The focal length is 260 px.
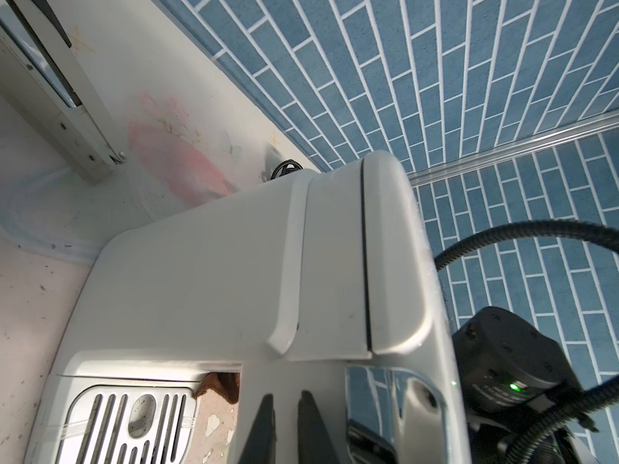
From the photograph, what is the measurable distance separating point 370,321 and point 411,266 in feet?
0.08

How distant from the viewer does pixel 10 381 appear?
5.61 inches

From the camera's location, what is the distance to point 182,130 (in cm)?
30.9

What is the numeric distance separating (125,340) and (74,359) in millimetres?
56

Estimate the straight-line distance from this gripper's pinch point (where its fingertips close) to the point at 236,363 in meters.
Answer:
0.03

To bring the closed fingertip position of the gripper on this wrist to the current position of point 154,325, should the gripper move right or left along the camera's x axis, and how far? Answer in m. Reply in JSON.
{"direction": "left", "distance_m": 0.075}

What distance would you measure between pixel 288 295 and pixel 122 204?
0.692 ft

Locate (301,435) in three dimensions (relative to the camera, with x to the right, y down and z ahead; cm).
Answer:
(-0.2, 5.2, 6.8)

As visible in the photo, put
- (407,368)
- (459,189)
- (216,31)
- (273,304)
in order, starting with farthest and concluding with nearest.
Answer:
(459,189) > (216,31) > (273,304) > (407,368)

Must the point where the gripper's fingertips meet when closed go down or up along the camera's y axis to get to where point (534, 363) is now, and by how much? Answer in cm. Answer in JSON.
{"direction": "down", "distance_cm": 2.6}

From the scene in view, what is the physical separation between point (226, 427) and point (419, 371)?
292 mm

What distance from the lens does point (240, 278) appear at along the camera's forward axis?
0.12 metres

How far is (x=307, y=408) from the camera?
0.258 feet

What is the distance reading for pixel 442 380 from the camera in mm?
79

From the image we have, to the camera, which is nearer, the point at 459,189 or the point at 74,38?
the point at 74,38

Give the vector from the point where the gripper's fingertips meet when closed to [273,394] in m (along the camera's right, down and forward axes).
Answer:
(-0.005, 0.001, 0.002)

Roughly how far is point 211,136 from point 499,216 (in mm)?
788

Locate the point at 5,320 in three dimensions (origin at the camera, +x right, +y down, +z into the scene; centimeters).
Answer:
(-19.6, 5.3, 14.7)

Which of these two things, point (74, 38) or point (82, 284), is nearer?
point (82, 284)

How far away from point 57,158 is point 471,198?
2.999 feet

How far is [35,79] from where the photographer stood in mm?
169

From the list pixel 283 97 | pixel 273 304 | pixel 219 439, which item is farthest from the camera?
pixel 283 97

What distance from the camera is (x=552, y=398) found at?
0.17 metres

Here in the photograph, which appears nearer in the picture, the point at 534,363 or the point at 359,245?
the point at 359,245

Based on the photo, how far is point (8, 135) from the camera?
0.17 metres

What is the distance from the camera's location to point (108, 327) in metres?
0.15

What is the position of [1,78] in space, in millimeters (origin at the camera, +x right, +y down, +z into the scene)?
(-209, -98, 165)
